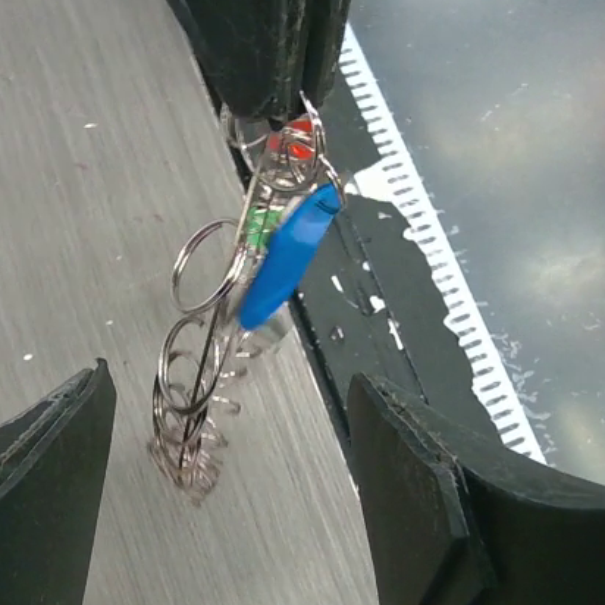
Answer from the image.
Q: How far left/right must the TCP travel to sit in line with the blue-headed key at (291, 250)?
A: About 1.3 centimeters right, I think.
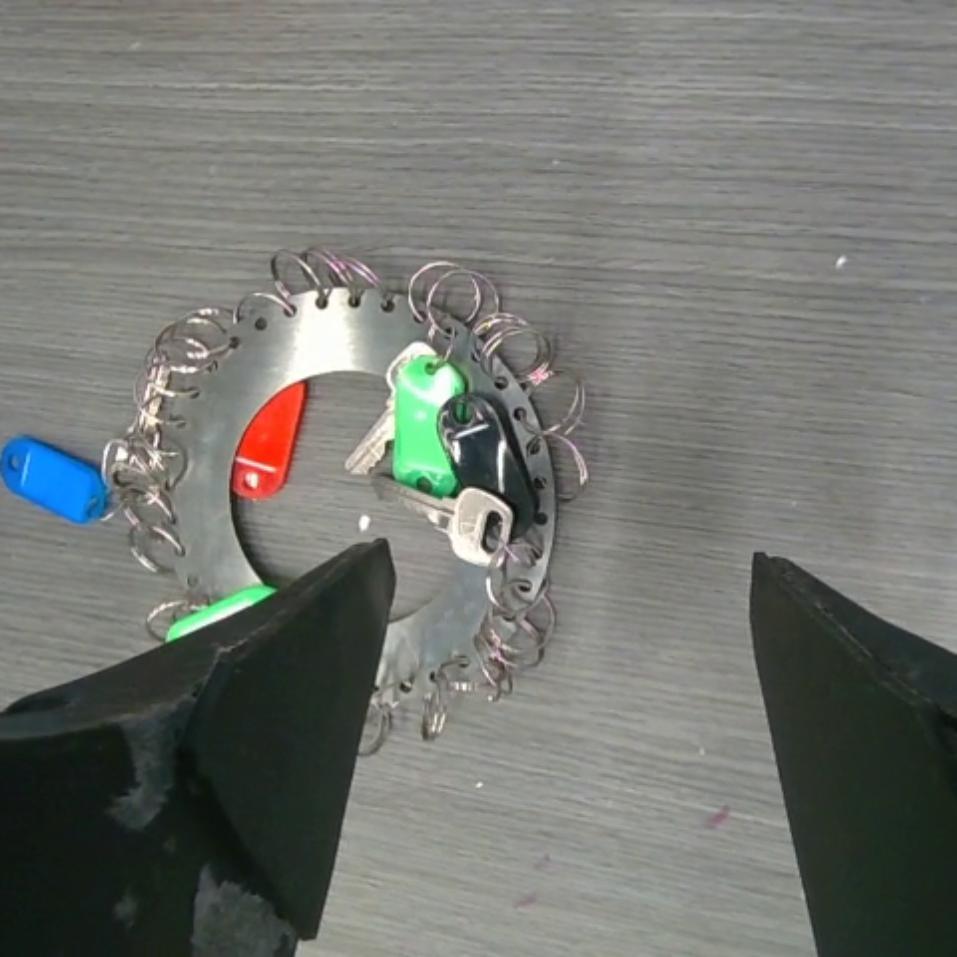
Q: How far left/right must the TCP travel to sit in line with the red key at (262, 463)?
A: About 10.6 centimeters left, I think.
